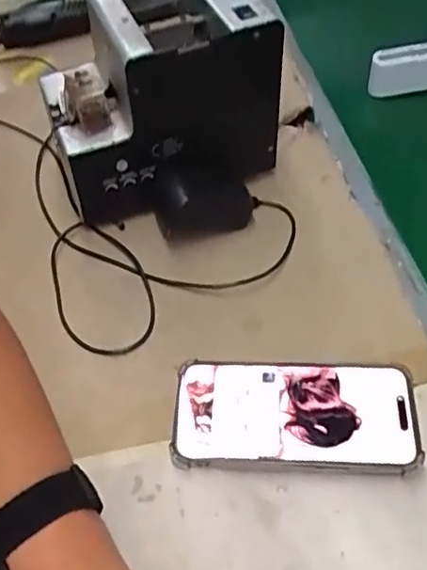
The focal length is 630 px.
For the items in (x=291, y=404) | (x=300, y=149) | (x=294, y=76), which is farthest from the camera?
(x=294, y=76)

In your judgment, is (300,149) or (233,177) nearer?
(233,177)

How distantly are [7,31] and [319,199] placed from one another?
0.463 meters

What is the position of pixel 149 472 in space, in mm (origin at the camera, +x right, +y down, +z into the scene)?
(-43, 125, 410)

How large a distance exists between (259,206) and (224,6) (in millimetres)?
166

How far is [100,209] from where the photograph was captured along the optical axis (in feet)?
1.812

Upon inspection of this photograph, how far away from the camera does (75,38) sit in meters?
0.720

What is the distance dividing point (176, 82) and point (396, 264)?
22.7 centimetres

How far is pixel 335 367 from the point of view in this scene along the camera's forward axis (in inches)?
17.58

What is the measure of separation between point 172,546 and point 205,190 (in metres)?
0.302

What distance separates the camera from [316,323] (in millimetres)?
489

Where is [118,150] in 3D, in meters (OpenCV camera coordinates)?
(-0.076, -0.106, 0.503)

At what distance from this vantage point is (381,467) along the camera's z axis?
40.0cm

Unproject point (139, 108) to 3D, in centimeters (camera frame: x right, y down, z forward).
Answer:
(-5.7, -13.5, 48.6)

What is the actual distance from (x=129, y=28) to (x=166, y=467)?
33.1cm

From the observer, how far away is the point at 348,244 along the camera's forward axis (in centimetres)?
54.2

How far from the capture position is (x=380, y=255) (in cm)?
52.1

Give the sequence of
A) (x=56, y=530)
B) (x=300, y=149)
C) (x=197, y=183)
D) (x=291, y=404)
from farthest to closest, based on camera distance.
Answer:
1. (x=300, y=149)
2. (x=197, y=183)
3. (x=291, y=404)
4. (x=56, y=530)

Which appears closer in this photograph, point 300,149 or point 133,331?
point 133,331

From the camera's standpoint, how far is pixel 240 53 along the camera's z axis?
48.8cm

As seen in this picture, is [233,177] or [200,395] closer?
[200,395]

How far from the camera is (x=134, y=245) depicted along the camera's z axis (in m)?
0.566
